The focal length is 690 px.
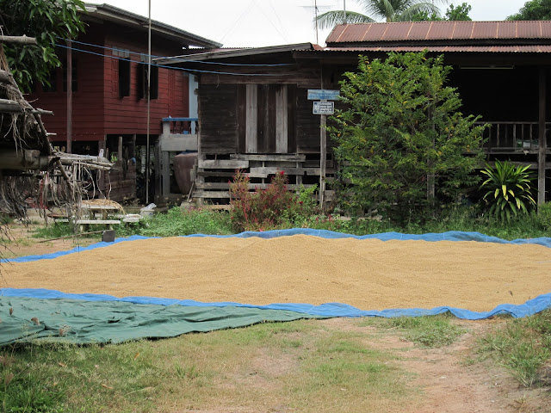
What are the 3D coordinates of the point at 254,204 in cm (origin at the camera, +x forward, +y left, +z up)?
(1442, 44, 5)

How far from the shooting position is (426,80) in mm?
13531

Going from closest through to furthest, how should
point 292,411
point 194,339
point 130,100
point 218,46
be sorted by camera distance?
point 292,411
point 194,339
point 130,100
point 218,46

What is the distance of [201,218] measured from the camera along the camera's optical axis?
48.8ft

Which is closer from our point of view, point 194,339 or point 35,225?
point 194,339

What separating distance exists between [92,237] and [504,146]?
9951mm

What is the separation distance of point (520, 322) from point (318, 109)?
944 cm

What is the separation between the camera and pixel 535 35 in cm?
1670

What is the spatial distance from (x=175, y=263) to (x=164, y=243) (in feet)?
5.77

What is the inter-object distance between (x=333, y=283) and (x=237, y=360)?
330cm

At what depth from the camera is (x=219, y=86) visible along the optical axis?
692 inches

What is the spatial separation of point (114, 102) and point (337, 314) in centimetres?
1537

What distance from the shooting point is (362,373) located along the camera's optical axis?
18.7ft

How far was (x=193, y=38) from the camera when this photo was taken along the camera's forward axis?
25.1 m

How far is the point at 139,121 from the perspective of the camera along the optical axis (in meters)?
23.1

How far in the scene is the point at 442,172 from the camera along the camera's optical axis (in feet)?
46.8

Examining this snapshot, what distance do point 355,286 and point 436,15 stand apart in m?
25.5

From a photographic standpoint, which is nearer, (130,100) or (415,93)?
(415,93)

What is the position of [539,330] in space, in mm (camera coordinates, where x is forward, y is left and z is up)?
(6305, -2418, -1140)

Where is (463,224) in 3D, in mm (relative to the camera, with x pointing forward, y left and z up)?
(13414, -3667, -361)

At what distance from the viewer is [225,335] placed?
22.7 ft

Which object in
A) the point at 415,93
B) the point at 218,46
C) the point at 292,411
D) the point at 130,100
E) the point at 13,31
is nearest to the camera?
the point at 292,411

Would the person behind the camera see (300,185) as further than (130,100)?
No
